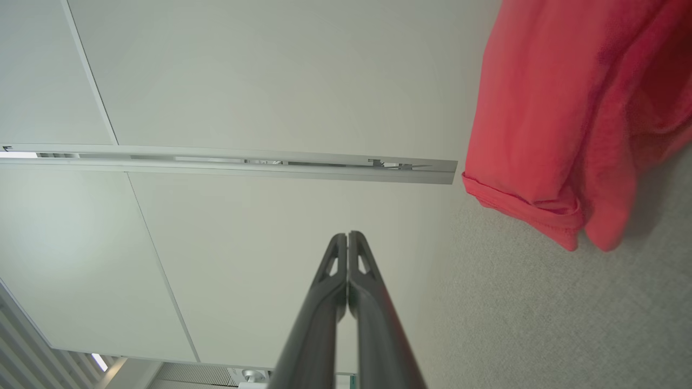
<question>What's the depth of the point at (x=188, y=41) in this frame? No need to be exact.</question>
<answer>432 mm</answer>
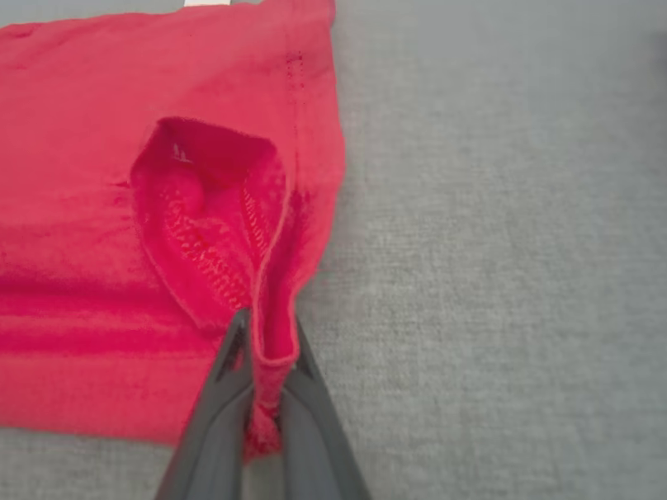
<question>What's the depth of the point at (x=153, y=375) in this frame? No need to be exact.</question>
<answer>103 mm</answer>
